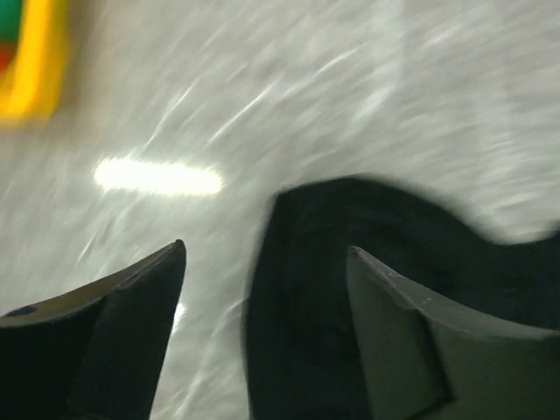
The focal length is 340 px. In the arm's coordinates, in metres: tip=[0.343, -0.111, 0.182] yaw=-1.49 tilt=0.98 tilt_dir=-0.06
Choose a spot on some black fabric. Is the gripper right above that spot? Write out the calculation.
Black fabric: pixel (304, 365)
Going straight down, the gripper lands at: (236, 246)
Gap right in the picture ≈ 0.063 m
Gap up in the picture ≈ -0.107 m
Picture right, in the arm's axes = (cos(yaw), sin(yaw)) = (cos(-1.49), sin(-1.49)) = (0.081, -0.997)
Picture up, in the arm's axes = (-sin(yaw), cos(yaw)) = (0.997, 0.081)
Move = gap right * picture right + gap up * picture up = 0.063 * (0.081, -0.997) + (-0.107) * (0.997, 0.081) = (-0.102, -0.071) m
Goal = tip + move = (0.343, -0.111) + (-0.102, -0.071) = (0.241, -0.182) m
Distance to move = sqrt((-0.102)^2 + (-0.071)^2) = 0.124 m
Lined up (within 0.02 m)? 0.124 >= 0.02, so no
